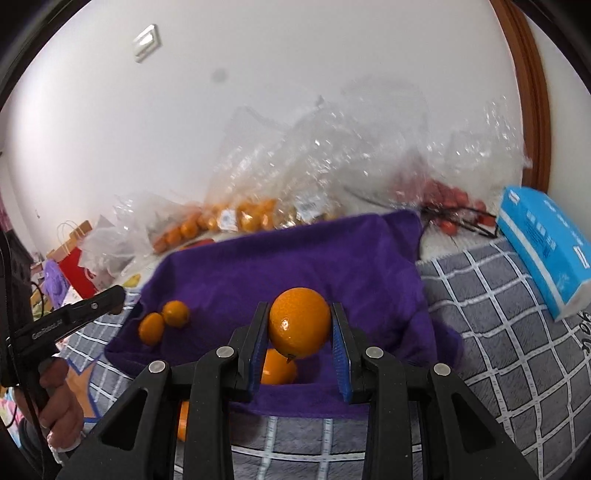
(1) Please determine whether the spot at pixel column 376, row 431 is closer to the camera than the large orange located at column 299, row 323.
Solution: yep
(2) What's the depth of the spot at pixel column 433, row 349 in this frame? (Unit: mm) Roughly is fine.
Solution: 117
(3) Now find how far the spot at pixel column 300, row 329 is from the spot at pixel column 343, row 389. (Unit: mm) Roughly is fine.
Solution: 34
(4) How far away does the spot at pixel column 174, row 247 sit from the point where this was shot? (Unit: mm) Roughly is fine.
Solution: 440
